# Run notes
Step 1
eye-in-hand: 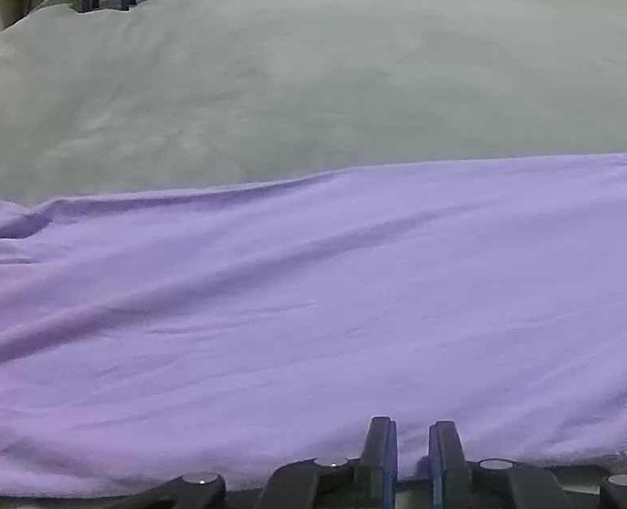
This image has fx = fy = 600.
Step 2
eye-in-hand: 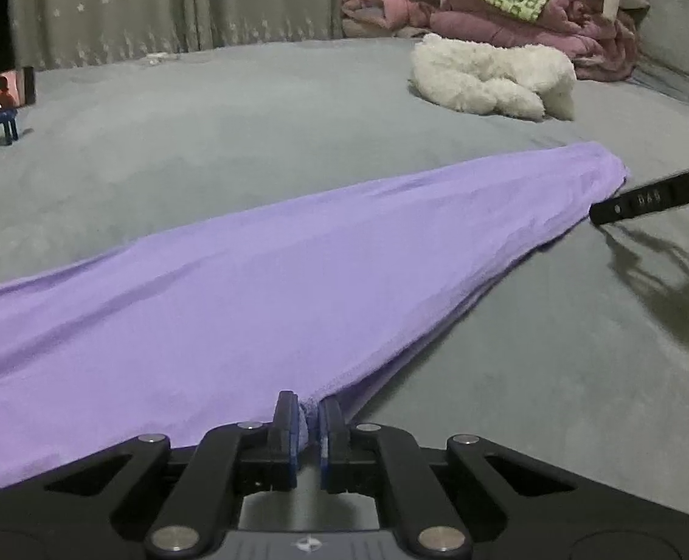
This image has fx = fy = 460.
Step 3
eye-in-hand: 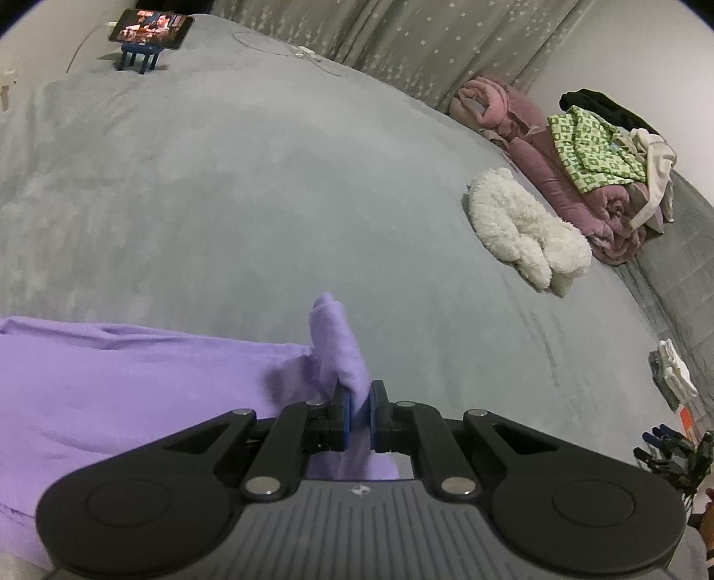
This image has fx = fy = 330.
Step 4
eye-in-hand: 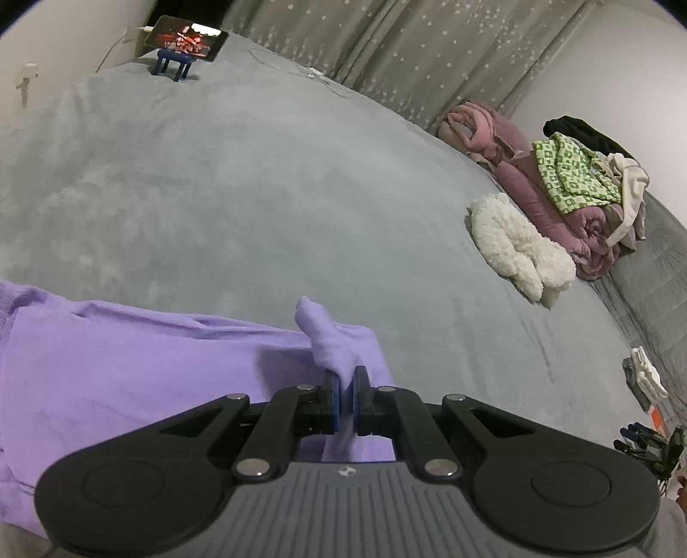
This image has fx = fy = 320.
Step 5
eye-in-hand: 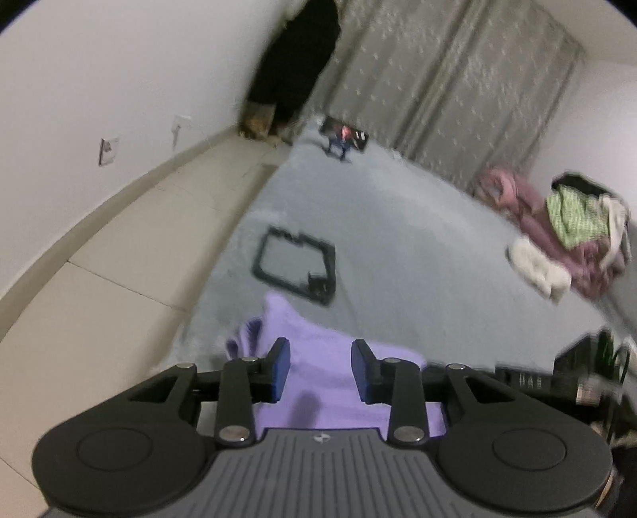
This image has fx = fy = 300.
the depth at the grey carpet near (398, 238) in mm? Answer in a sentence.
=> In this image, the depth of the grey carpet near (398, 238) is roughly 523 mm.
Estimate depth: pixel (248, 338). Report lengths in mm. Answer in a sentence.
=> Seen from the camera, pixel (248, 338) lies at a depth of 185 mm.
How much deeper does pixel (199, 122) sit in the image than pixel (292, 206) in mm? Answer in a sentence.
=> The distance from the camera to pixel (199, 122) exceeds that to pixel (292, 206) by 860 mm.
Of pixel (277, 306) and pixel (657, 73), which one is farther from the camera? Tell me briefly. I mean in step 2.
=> For pixel (657, 73) versus pixel (277, 306), the deeper object is pixel (657, 73).
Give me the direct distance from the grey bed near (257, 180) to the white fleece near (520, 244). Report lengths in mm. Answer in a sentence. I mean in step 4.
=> Between the grey bed near (257, 180) and the white fleece near (520, 244), the distance is 517 mm.
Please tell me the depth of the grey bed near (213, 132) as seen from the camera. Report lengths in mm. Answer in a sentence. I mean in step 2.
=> Seen from the camera, the grey bed near (213, 132) lies at a depth of 484 mm.
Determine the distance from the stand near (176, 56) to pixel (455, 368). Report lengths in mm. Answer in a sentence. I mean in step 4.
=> The actual distance between the stand near (176, 56) and pixel (455, 368) is close to 687 mm.
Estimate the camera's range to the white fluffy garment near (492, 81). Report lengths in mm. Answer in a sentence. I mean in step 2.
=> The scene depth at the white fluffy garment near (492, 81) is 628 mm.
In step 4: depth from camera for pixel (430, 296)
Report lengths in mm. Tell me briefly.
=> Looking through the camera, pixel (430, 296) is about 358 mm away.
